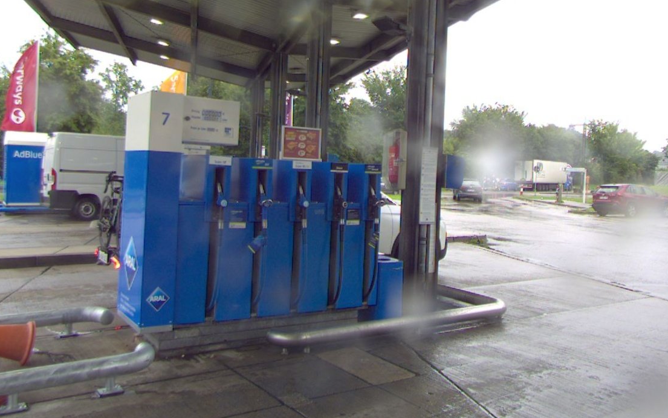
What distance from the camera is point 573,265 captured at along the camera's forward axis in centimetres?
1003

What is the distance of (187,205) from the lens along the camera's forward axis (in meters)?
4.79

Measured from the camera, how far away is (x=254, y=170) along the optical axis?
16.8ft

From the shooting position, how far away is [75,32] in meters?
21.8

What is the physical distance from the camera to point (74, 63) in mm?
40183

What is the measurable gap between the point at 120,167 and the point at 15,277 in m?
3.98

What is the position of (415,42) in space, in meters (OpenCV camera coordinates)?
(0.88, -1.74, 6.39)

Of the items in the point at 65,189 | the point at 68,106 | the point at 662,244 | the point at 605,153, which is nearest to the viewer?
the point at 662,244

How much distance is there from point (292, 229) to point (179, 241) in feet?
3.51

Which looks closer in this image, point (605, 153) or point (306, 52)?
point (306, 52)

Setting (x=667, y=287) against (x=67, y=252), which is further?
(x=67, y=252)

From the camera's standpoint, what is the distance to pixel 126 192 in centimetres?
480

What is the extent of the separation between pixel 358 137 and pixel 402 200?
52.8m

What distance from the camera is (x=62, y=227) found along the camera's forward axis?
545 inches

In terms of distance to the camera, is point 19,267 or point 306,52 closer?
point 19,267

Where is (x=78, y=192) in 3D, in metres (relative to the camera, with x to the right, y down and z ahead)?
(-7.46, -0.47, 17.17)

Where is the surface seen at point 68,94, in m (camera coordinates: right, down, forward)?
(-18.61, -7.68, 40.80)

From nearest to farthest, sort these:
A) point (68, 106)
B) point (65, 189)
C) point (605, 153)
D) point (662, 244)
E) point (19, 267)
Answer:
1. point (19, 267)
2. point (662, 244)
3. point (65, 189)
4. point (68, 106)
5. point (605, 153)

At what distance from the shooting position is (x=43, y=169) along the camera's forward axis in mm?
17351

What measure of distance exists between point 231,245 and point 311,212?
32.1 inches

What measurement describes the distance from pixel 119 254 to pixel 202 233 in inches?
27.4

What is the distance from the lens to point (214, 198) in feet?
16.0

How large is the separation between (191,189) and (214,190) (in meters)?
0.29
